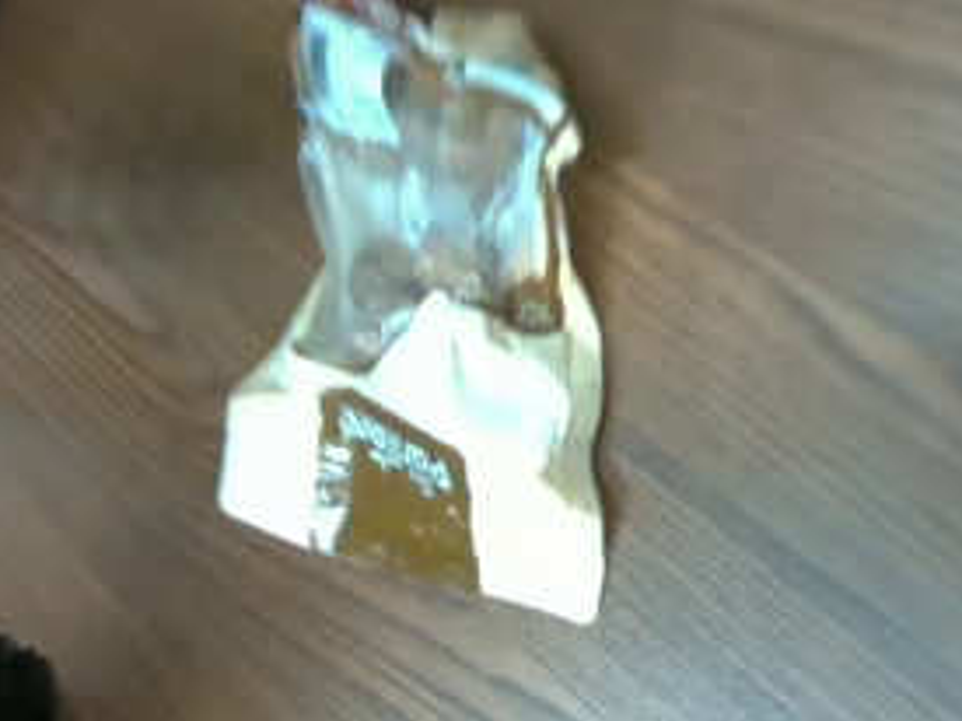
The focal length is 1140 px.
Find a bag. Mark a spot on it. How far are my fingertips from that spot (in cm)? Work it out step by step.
Where the fingertips would meet: at (565, 702), depth ≈ 9.5 cm
Bag: at (421, 376), depth ≈ 36.7 cm
Forward = object depth - fingertip depth = 36.7 - 9.5 = 27.2 cm
Right of the fingertips ≈ -4.7 cm
Down from the fingertips ≈ -0.6 cm
Distance = √(forward² + right² + down²) = √(27.2² + (-4.7)² + (-0.6)²) = 27.6 cm
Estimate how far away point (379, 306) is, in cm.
38.7
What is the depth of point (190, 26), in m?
0.472
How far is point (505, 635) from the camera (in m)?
0.397
